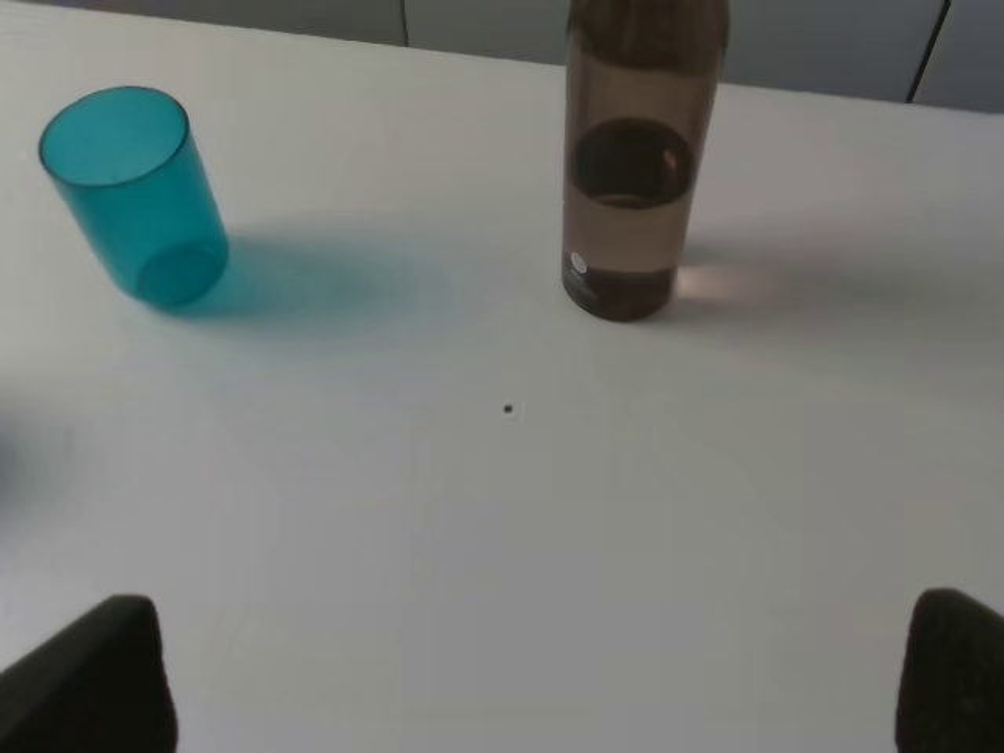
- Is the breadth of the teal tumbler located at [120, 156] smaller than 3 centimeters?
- no
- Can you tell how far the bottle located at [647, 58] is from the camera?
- 36.1 centimeters
